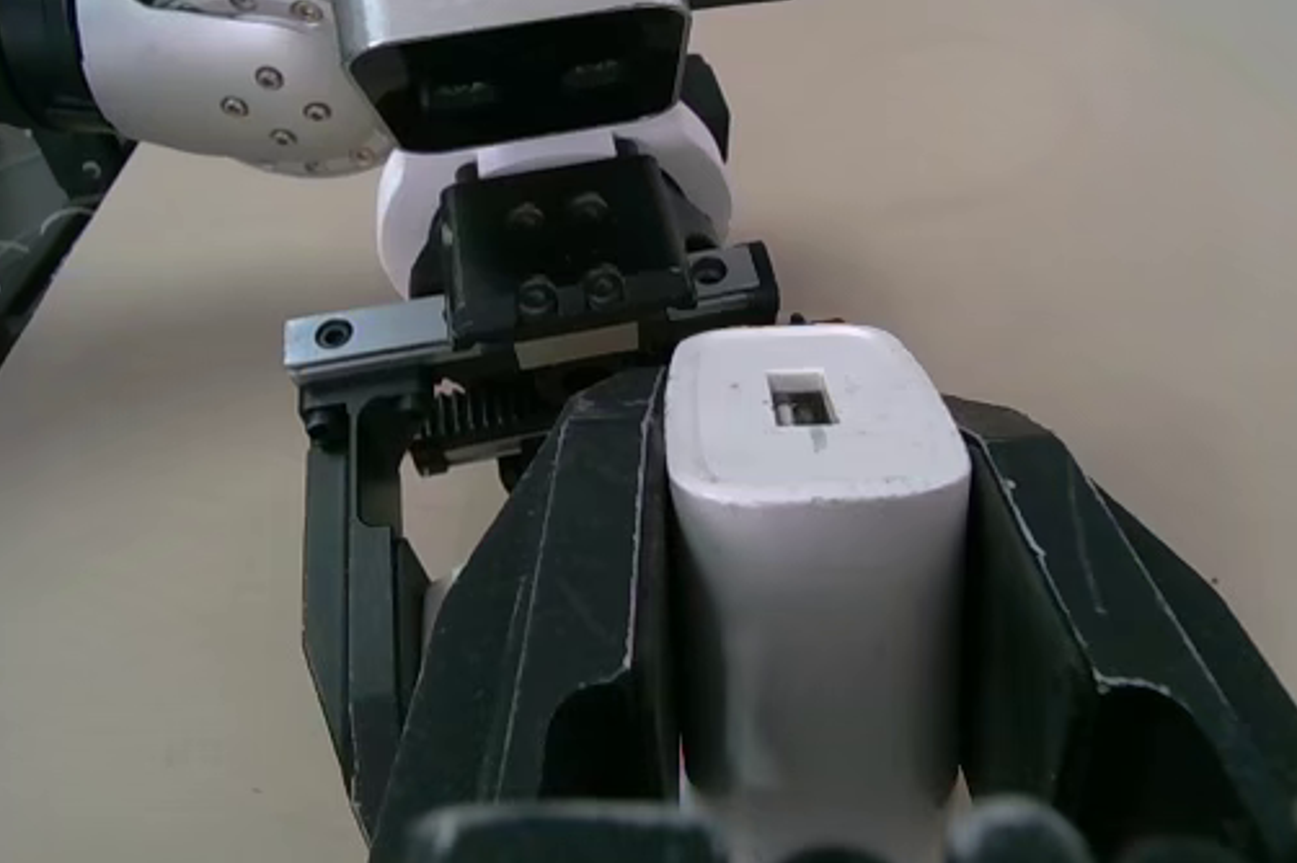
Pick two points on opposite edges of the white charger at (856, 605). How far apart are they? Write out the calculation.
Real size ≈ 1.9 cm
Edges: (683, 605), (957, 605)
Size in pixels = 957 - 683 = 274 px
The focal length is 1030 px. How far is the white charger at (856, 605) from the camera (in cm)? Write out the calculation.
Depth = focal length * real size / size in pixels = 1030 * 1.9 / 274 = 7.1 cm
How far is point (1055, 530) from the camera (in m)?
0.067
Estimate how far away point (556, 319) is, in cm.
15.0
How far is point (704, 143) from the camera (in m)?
0.189
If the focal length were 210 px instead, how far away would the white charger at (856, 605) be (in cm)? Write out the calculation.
Depth = focal length * real size / size in pixels = 210 * 1.9 / 274 = 1.5 cm
